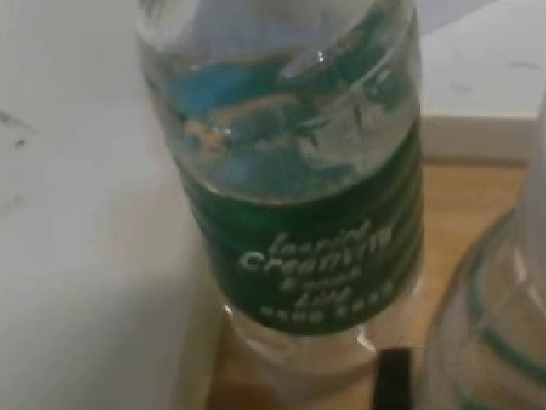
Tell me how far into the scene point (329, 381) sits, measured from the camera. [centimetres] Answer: 29.3 centimetres.
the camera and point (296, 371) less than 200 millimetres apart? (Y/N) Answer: N.
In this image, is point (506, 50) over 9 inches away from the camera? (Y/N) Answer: Y.
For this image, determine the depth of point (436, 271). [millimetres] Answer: 321 millimetres.
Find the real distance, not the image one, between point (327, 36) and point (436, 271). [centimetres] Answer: 14.4 centimetres.
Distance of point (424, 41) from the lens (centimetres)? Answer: 38.0 centimetres.
